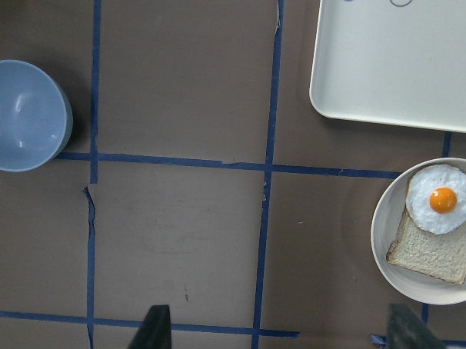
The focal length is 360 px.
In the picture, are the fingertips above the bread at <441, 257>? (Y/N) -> N
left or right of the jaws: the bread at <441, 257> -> Right
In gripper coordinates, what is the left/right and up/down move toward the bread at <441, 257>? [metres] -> Right by 0.247 metres, down by 0.075 metres
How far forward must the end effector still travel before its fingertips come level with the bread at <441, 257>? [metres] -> Roughly 0.317 metres
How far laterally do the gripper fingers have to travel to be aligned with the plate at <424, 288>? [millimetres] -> Right by 228 millimetres
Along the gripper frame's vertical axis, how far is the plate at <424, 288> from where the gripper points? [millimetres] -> Down by 120 millimetres
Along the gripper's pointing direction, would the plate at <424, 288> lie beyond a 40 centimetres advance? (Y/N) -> N
